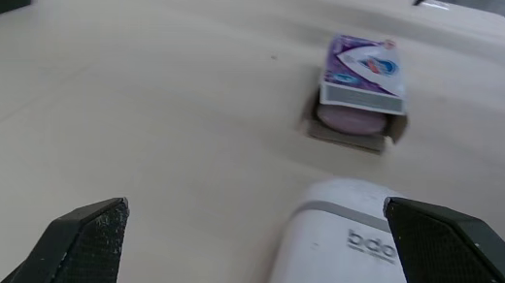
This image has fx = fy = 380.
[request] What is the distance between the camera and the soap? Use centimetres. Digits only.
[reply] 26.1
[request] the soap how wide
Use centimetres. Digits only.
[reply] 1.8
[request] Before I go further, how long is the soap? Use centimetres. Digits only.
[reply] 4.7
